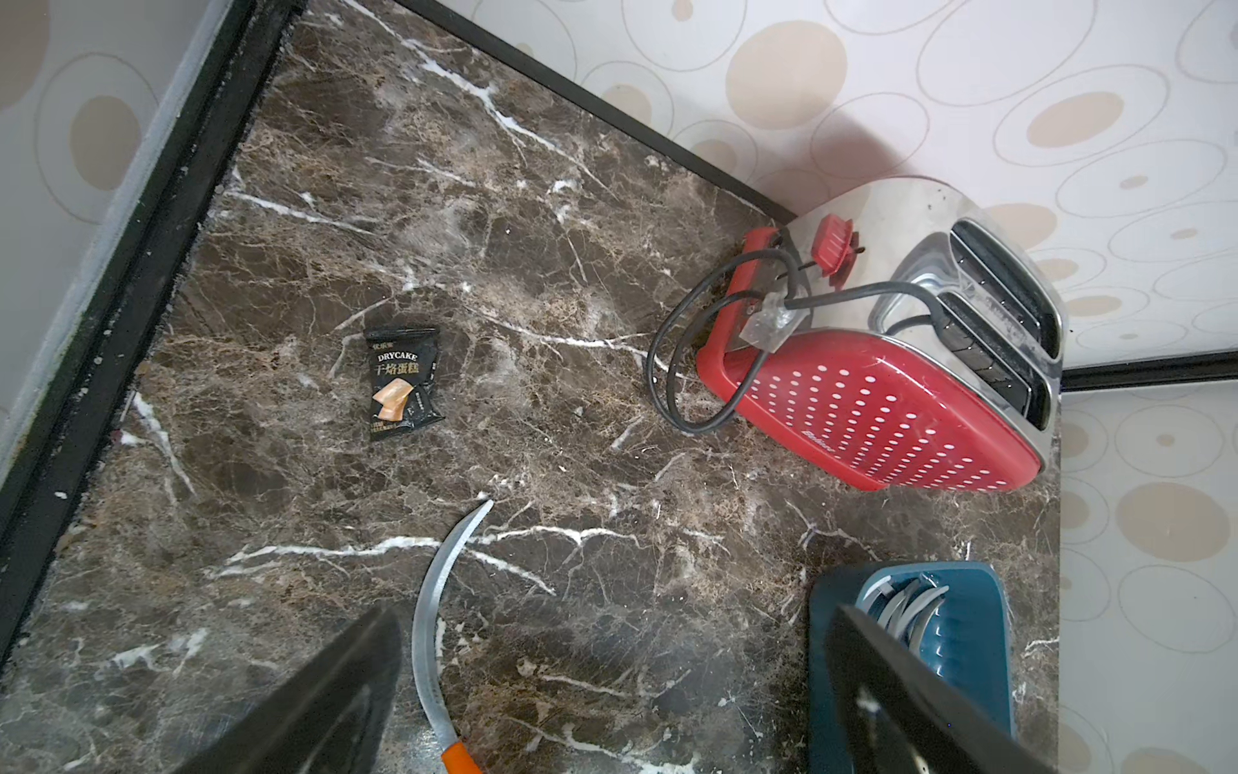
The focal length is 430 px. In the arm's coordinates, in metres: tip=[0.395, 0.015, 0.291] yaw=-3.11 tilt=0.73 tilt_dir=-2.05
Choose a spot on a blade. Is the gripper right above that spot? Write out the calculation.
Blade: pixel (445, 557)
Where the gripper would land: (476, 504)
Gap right in the picture ≈ -0.022 m
Gap up in the picture ≈ -0.036 m
Picture right, in the arm's axes = (cos(yaw), sin(yaw)) = (cos(-3.11), sin(-3.11)) = (-1.000, -0.032)
Picture up, in the arm's axes = (-sin(yaw), cos(yaw)) = (0.032, -1.000)
Move = gap right * picture right + gap up * picture up = -0.022 * (-1.000, -0.032) + (-0.036) * (0.032, -1.000) = (0.021, 0.037) m
Goal = tip + move = (0.395, 0.015) + (0.021, 0.037) = (0.416, 0.052) m
Distance to move = sqrt(0.021^2 + 0.037^2) = 0.043 m
Lined up (within 0.02 m)? 0.043 >= 0.02, so no
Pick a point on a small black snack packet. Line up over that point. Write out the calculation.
Small black snack packet: pixel (402, 350)
Where the gripper would land: (476, 504)
Gap right in the picture ≈ -0.061 m
Gap up in the picture ≈ 0.110 m
Picture right, in the arm's axes = (cos(yaw), sin(yaw)) = (cos(-3.11), sin(-3.11)) = (-1.000, -0.032)
Picture up, in the arm's axes = (-sin(yaw), cos(yaw)) = (0.032, -1.000)
Move = gap right * picture right + gap up * picture up = -0.061 * (-1.000, -0.032) + 0.110 * (0.032, -1.000) = (0.065, -0.108) m
Goal = tip + move = (0.395, 0.015) + (0.065, -0.108) = (0.460, -0.093) m
Distance to move = sqrt(0.065^2 + (-0.108)^2) = 0.126 m
Lined up to begin with (within 0.02 m)? 0.126 >= 0.02, so no
